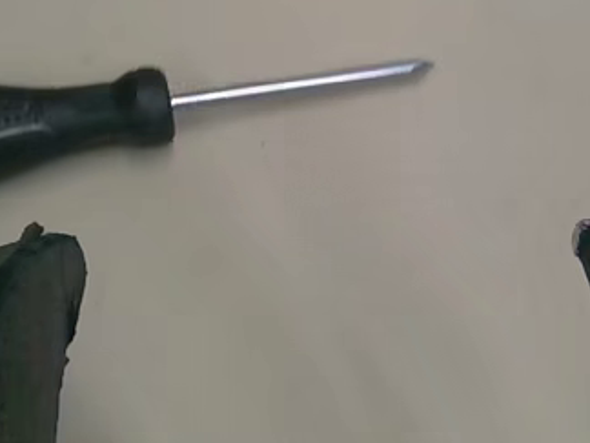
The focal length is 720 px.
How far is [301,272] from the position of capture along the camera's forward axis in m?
0.169

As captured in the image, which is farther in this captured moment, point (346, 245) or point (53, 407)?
point (346, 245)

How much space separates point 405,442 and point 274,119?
0.082 m

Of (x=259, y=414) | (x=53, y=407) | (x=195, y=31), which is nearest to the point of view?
(x=53, y=407)

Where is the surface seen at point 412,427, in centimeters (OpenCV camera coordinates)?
(2.5, 4.3, 15.5)

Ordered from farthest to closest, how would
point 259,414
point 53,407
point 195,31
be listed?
point 195,31 → point 259,414 → point 53,407

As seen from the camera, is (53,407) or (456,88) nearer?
(53,407)

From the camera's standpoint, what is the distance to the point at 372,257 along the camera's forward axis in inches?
6.73

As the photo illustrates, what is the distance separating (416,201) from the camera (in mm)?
176

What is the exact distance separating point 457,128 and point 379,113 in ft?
0.068

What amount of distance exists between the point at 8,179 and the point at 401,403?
106mm

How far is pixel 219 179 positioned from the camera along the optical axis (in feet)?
0.576

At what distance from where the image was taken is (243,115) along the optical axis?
18.1cm

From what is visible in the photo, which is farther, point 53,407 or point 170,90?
point 170,90

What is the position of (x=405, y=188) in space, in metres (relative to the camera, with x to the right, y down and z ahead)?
(0.027, -0.008, 0.177)

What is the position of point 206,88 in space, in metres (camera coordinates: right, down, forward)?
(-0.023, -0.034, 0.183)

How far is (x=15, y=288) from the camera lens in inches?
3.02

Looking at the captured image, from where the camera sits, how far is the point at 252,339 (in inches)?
6.44

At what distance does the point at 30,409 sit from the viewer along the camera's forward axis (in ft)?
0.257

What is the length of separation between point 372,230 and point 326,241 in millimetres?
11

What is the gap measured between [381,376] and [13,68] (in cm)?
11.9

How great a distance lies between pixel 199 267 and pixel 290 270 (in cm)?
2.1

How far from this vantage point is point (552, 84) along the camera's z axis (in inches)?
7.51
